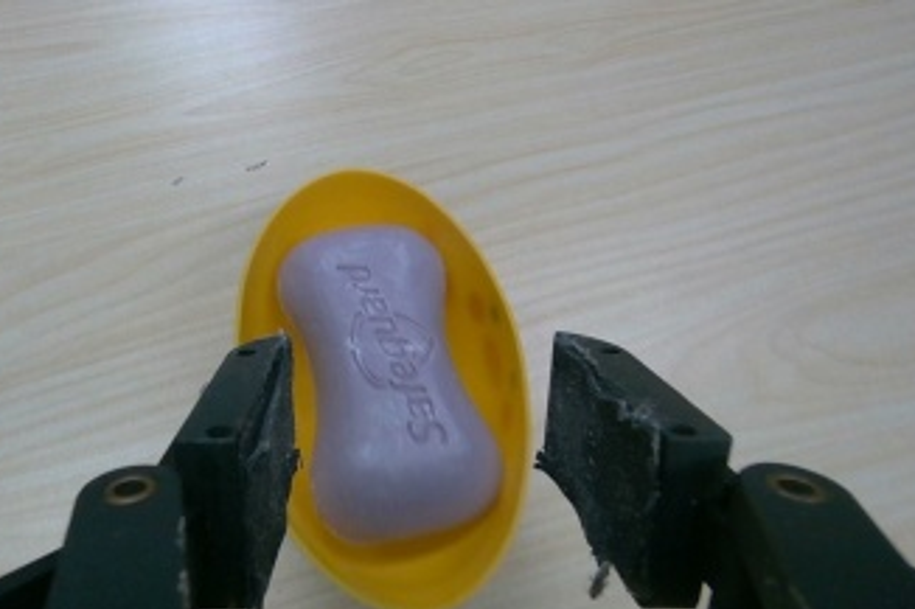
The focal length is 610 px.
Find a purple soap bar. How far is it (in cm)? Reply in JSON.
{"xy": [405, 458], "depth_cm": 15.1}
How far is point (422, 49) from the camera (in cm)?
28.5
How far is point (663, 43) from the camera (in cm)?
29.2
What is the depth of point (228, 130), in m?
0.26
